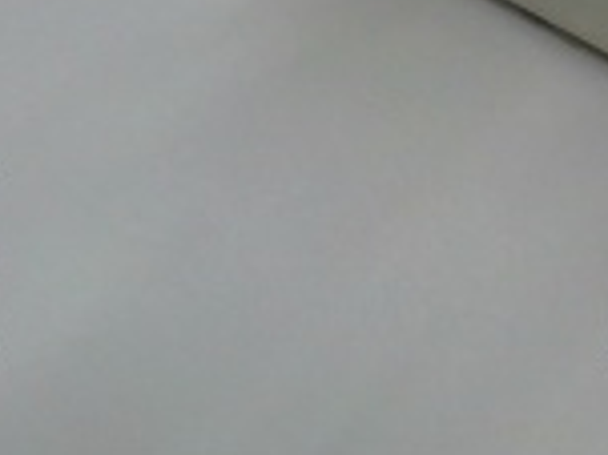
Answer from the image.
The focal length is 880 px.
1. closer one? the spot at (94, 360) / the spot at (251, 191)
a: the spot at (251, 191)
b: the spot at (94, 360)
b
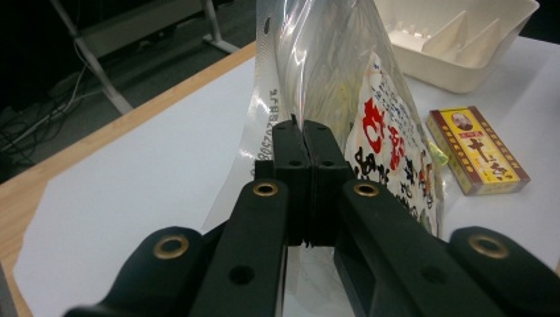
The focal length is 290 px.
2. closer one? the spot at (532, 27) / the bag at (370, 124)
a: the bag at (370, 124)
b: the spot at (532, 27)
a
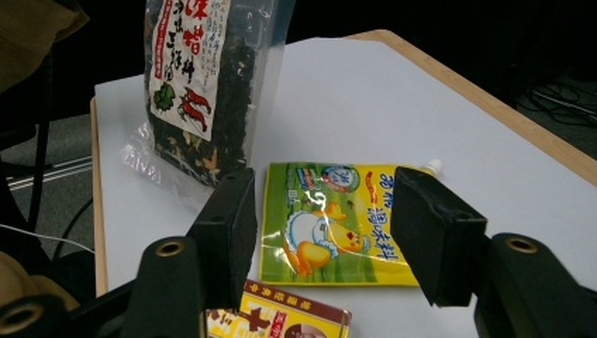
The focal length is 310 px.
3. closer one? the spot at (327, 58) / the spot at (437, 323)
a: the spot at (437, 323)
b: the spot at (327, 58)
a
